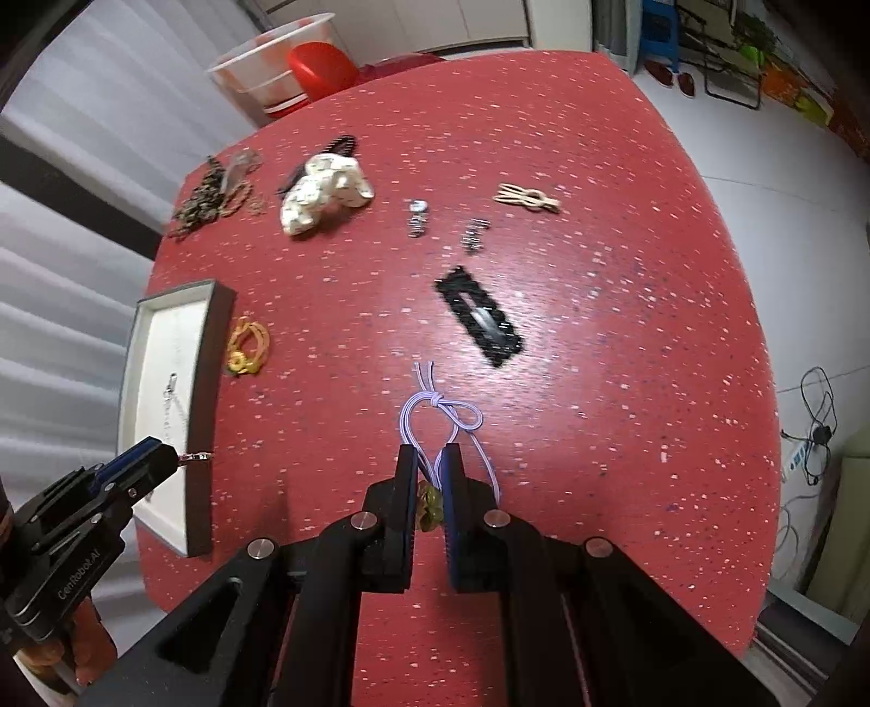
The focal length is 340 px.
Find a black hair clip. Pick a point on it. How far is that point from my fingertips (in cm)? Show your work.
Where the fingertips would meet: pixel (428, 463), depth ≈ 12.9 cm
Black hair clip: pixel (472, 305), depth ≈ 23.4 cm
Ahead = object depth − fingertip depth = 23.4 − 12.9 = 10.5 cm
Right of the fingertips ≈ 3.2 cm
Down from the fingertips ≈ -8.4 cm
Total distance = √(ahead² + right² + down²) = √(10.5² + 3.2² + (-8.4)²) = 13.8 cm
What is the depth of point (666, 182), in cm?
21.2
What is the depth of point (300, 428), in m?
0.26
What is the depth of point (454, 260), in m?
0.25
